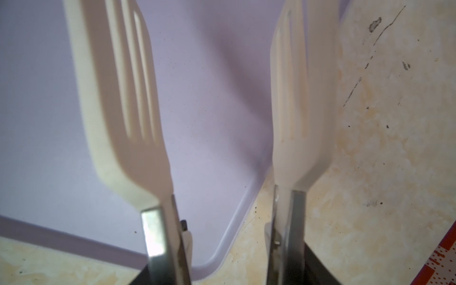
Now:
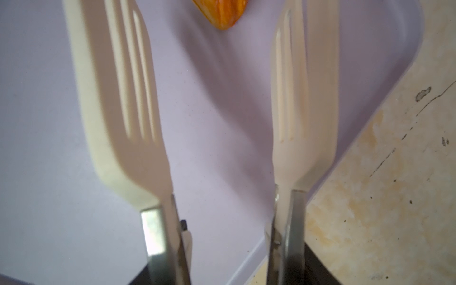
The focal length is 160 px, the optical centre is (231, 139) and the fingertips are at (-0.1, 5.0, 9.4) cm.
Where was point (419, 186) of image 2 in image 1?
[392, 110]
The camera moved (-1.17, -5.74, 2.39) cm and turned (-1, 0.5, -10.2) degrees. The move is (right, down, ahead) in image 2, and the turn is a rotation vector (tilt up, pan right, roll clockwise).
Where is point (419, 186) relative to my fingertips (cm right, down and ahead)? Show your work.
Same point in image 1: (392, 110)
Lens distortion: small, but non-square pixels can throw off triangulation
Estimated depth ≈ 20.5 cm
Right of the camera ≈ 24.2 cm
Down from the camera ≈ 5.7 cm
From the fingertips = (right, down, depth) - fingertips = (24.2, 5.7, 20.5) - (-0.1, 5.0, 9.4) = (24.3, 0.7, 11.1) cm
Between the fingers? no
